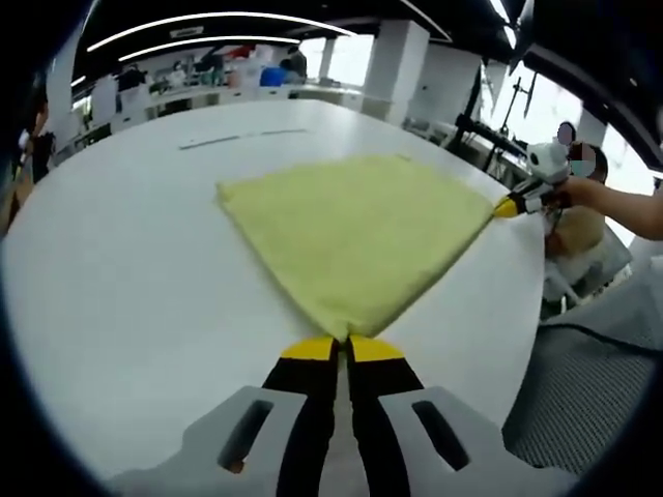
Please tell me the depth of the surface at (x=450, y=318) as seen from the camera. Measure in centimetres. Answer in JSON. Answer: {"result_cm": 15.4}
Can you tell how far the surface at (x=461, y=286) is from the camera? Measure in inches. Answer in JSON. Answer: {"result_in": 7.2}
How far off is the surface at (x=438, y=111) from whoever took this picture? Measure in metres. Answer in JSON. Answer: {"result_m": 3.712}
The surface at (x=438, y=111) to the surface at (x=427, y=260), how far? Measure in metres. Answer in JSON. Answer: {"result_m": 4.933}
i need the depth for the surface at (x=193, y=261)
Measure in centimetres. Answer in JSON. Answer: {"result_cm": 14.9}
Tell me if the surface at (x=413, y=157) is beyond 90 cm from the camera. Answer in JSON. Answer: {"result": false}
